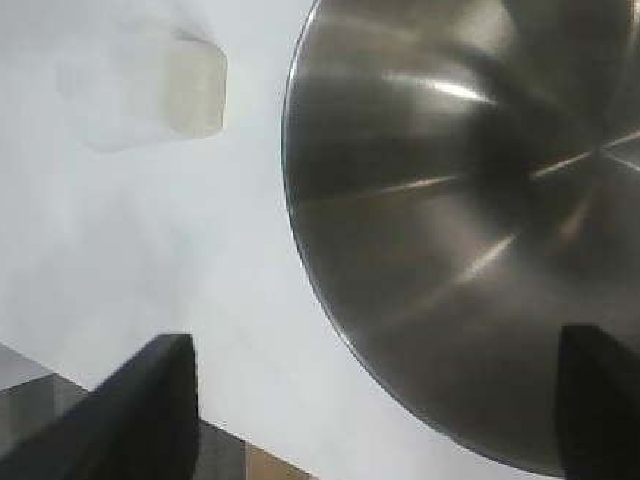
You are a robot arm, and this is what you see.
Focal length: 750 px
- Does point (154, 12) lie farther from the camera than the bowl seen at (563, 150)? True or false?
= true
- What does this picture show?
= A shiny metal bowl and a small translucent container sit on a white surface, with dark gripper fingers at the bottom corners.
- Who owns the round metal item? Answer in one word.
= Unknown
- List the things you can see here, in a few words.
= Metal bowl, translucent container, white surface, dark gripper fingers
